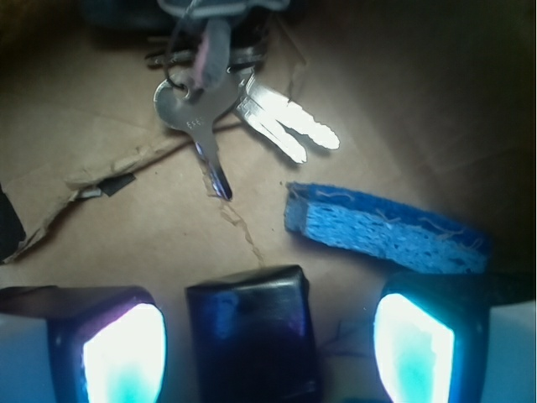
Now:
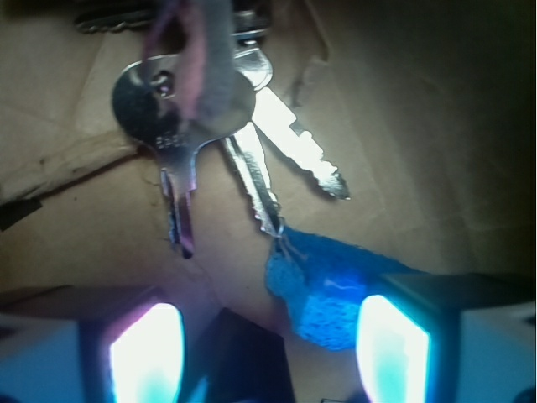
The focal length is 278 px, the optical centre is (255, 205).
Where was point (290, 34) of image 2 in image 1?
[282, 57]
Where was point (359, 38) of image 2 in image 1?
[329, 53]
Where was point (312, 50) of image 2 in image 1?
[298, 65]
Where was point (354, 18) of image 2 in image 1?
[324, 41]
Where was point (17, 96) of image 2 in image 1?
[117, 113]
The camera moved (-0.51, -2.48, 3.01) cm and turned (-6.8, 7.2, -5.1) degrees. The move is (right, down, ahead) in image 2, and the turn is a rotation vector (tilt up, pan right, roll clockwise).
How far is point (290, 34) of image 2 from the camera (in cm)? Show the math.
Same point in image 1: (282, 57)
Lens distortion: too large to triangulate
Depth ≈ 6.2 cm
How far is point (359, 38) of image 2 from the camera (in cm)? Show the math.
Same point in image 1: (329, 53)
Lens distortion: too large to triangulate
Depth ≈ 6.5 cm
